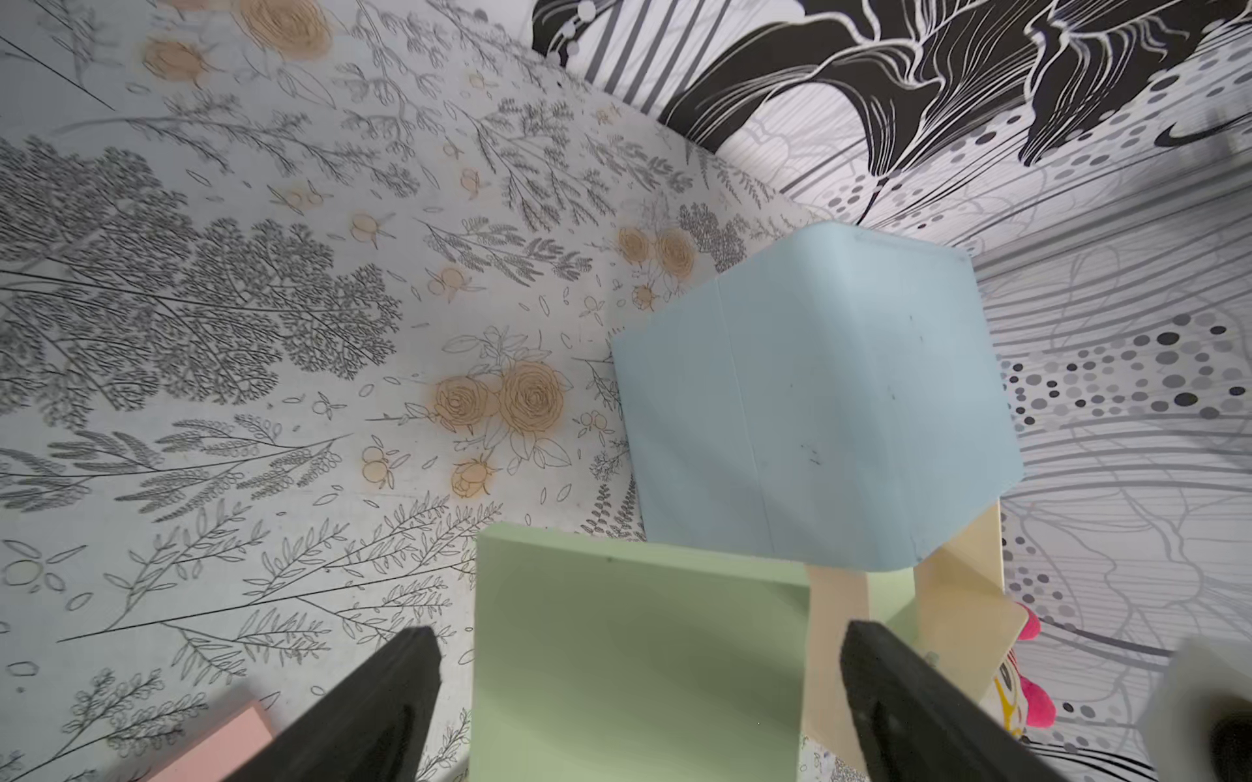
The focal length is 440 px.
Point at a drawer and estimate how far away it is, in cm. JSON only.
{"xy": [812, 406], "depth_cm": 17.6}
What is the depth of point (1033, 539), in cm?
60.4
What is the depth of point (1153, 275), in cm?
52.5
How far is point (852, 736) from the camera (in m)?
0.184
